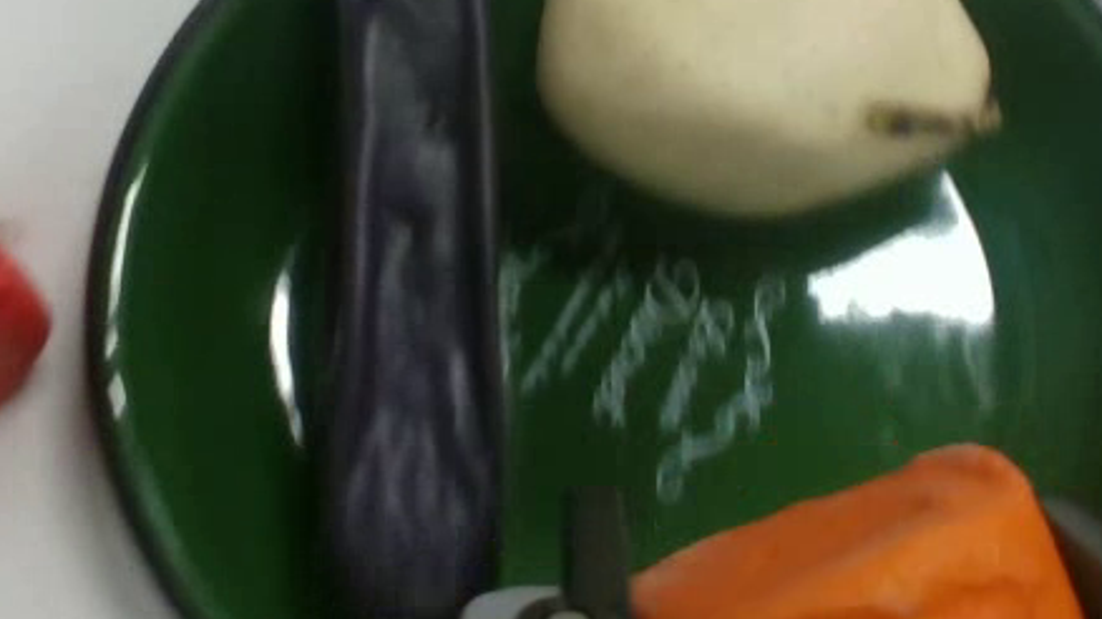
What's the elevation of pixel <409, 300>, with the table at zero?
0.045m.
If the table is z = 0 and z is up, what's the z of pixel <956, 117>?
0.046m.
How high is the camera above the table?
0.319m.
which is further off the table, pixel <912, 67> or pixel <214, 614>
Pixel <912, 67>.
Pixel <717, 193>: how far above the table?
0.031m.
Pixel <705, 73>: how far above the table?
0.060m.
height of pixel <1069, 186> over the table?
0.015m.
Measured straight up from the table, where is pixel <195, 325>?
0.018m.
